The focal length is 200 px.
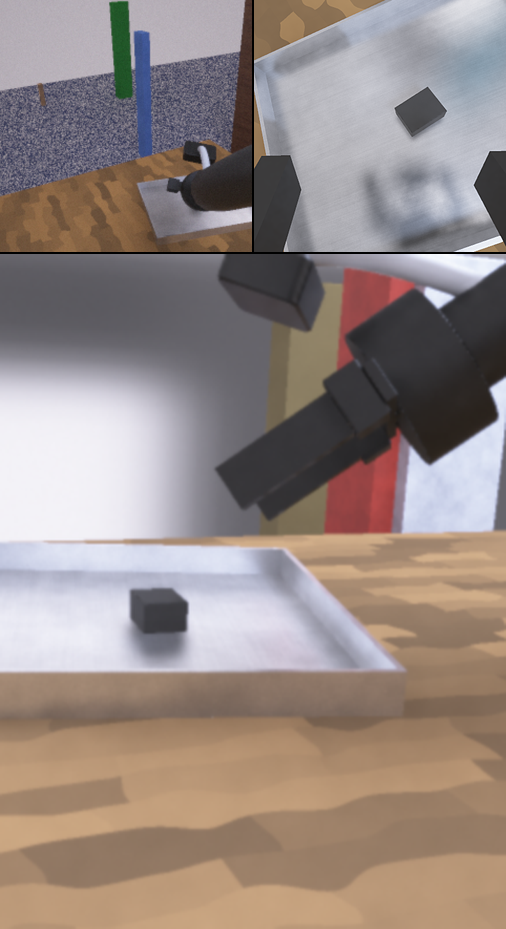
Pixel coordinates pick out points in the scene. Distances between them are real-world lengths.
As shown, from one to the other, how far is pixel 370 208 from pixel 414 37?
6.19 inches

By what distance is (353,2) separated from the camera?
0.705 ft

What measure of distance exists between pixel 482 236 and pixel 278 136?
0.181m

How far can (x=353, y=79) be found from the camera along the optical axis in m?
0.189

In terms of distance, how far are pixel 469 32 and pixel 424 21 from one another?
0.043 meters

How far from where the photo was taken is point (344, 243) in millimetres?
156

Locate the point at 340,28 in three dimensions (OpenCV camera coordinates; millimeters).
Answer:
(-38, -94, 191)

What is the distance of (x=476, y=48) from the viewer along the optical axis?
17.7 cm

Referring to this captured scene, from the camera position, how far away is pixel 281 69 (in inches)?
8.06

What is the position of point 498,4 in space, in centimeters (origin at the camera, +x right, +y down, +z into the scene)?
(10.8, -11.0, 18.4)

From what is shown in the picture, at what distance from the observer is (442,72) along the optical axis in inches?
6.96

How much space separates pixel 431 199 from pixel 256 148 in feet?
0.543

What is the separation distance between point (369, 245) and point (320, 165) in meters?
0.073

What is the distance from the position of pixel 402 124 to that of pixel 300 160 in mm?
96

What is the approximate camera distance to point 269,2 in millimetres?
235

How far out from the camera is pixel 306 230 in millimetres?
163

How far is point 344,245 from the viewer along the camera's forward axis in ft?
0.511

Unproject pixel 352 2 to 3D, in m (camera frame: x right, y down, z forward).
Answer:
(-0.031, -0.135, 0.215)
